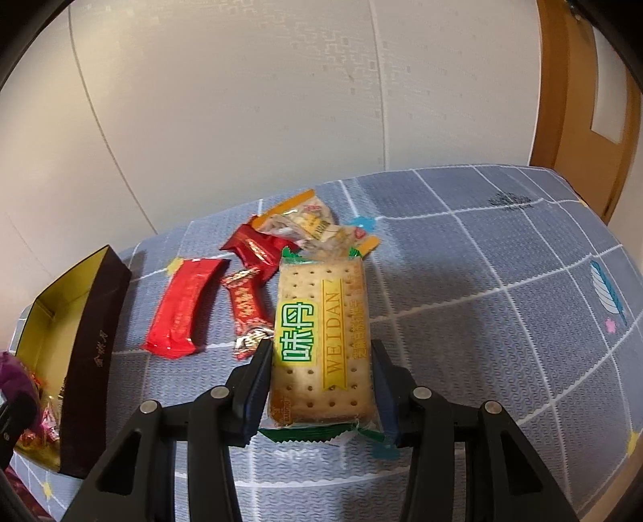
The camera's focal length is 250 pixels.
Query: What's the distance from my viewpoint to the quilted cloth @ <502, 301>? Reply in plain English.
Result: The camera is 159 millimeters from the quilted cloth @ <502, 301>.
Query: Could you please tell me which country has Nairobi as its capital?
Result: Kenya
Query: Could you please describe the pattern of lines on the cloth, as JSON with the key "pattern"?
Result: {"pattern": "grid of white lines"}
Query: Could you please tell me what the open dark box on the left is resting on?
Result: A blue-grey cloth
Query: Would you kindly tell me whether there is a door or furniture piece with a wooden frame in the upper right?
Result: Yes, there is something with a wooden frame in the upper right.
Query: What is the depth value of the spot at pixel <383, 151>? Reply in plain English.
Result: Estimated at 322 millimeters.
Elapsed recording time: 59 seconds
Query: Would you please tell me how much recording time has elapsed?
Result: The elapsed recording time is 59 seconds.
